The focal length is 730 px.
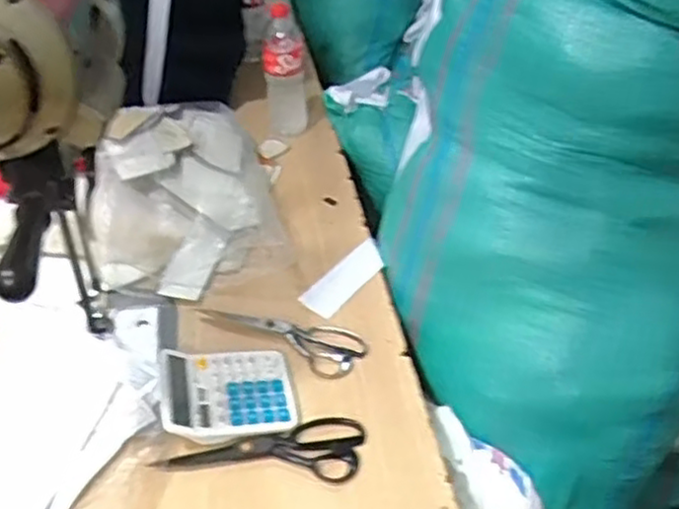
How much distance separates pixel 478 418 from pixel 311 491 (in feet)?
0.808

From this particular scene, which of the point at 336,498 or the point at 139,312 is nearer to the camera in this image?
the point at 336,498

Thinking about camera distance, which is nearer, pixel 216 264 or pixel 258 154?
pixel 216 264

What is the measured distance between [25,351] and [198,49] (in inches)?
23.86

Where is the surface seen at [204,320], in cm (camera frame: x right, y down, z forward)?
(-17.0, 8.3, 92.1)

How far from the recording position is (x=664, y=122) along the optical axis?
0.766 meters

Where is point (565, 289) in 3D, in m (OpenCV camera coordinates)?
(0.257, 0.040, 0.834)

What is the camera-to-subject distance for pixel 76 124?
573mm

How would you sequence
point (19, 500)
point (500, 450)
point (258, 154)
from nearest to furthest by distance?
point (19, 500), point (500, 450), point (258, 154)

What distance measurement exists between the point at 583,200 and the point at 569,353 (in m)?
0.175

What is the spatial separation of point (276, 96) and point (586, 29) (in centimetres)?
66.2

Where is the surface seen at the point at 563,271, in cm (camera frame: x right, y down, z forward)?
(25.4, 2.0, 83.3)

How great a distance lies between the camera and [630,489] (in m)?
0.920

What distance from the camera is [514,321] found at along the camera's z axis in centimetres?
84.8

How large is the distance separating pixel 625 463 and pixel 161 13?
943 millimetres

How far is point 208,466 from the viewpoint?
29.49 inches

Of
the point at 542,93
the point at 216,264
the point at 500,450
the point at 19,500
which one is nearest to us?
the point at 19,500

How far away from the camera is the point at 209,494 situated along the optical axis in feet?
2.383

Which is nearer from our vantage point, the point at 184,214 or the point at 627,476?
the point at 627,476

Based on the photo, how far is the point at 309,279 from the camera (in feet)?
3.306

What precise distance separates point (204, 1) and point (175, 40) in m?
0.081

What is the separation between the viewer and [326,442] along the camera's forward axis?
77.8 centimetres

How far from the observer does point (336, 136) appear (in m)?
1.239
